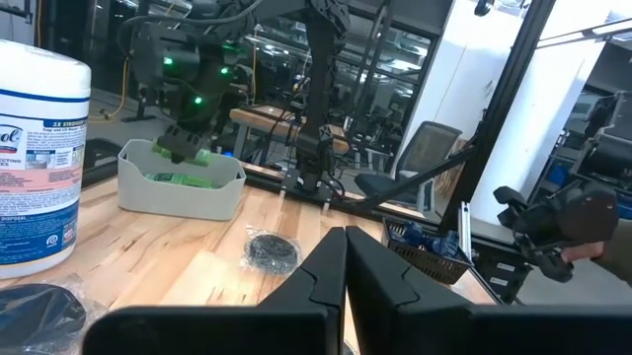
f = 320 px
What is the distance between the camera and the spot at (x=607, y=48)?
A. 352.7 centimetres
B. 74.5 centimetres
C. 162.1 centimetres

A

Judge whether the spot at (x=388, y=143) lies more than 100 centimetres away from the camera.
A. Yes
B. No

A

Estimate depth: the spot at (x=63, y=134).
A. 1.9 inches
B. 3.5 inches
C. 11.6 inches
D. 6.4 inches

C

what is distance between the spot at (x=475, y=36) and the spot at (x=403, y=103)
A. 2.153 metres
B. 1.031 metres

B

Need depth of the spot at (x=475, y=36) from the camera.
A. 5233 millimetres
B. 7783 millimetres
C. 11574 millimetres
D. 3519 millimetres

D

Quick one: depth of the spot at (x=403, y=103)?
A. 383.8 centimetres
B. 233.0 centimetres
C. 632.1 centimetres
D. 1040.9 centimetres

A

